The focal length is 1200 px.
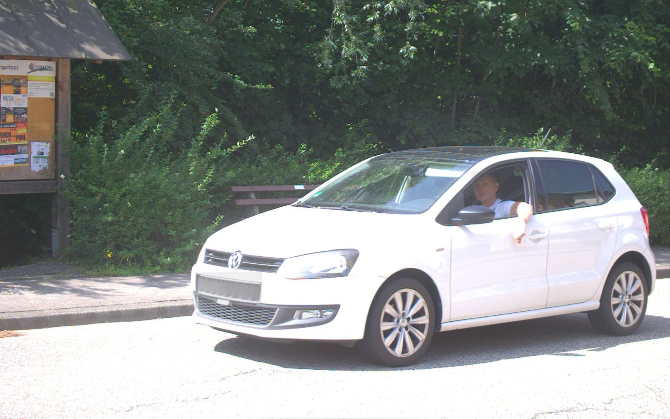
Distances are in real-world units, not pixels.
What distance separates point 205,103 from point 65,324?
5946 millimetres

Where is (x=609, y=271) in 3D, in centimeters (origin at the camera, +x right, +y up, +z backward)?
(209, -50, -903)

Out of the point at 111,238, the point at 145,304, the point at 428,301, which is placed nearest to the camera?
the point at 428,301

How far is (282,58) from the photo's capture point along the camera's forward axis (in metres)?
17.8

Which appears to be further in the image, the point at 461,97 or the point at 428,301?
the point at 461,97

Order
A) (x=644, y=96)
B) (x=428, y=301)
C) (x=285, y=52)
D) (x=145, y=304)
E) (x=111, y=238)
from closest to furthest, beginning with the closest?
(x=428, y=301) → (x=145, y=304) → (x=111, y=238) → (x=285, y=52) → (x=644, y=96)

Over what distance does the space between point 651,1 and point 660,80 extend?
2239mm

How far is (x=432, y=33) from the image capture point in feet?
56.4

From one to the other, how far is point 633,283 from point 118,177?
5.05 meters

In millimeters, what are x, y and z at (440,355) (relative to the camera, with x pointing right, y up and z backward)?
(710, -982, -7852)

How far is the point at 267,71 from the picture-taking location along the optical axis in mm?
16630

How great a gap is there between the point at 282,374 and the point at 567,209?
2.69 metres

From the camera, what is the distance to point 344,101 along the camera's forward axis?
1788cm

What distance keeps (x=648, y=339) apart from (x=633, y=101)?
11368mm

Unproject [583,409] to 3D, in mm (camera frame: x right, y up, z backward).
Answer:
(1448, -1167, -6897)

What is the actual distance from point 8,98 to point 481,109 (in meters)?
9.17

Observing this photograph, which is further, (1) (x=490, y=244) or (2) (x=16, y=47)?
(2) (x=16, y=47)

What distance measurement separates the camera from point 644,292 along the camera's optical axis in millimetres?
9296

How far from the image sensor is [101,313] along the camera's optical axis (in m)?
9.29

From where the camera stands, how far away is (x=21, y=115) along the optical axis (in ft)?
38.3

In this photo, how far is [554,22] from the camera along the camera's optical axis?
1910cm

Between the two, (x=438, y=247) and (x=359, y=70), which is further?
(x=359, y=70)

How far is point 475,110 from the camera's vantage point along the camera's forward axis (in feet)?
64.7
